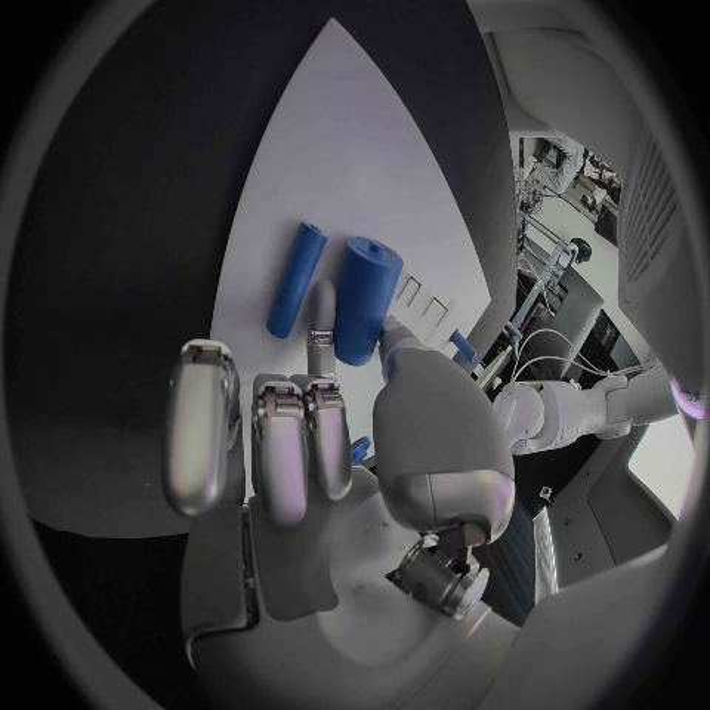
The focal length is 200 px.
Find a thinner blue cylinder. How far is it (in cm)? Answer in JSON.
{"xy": [296, 275], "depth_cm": 9.1}
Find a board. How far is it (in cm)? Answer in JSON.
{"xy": [318, 148], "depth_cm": 7.2}
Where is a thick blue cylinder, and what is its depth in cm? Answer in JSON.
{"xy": [366, 296], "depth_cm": 10.2}
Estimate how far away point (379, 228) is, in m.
0.115
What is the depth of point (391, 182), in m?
0.100
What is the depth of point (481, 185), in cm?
14.0
